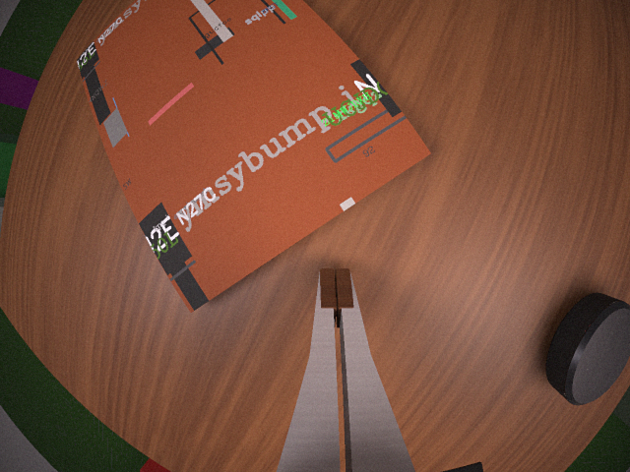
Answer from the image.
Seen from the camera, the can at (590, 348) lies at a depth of twelve centimetres.
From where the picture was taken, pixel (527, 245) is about fifteen centimetres away.
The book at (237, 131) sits fourteen centimetres from the camera.
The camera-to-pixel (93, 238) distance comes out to eighteen centimetres.
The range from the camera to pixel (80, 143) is eighteen centimetres.
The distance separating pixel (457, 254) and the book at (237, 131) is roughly fourteen centimetres.
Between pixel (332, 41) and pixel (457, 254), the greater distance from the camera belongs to pixel (457, 254).
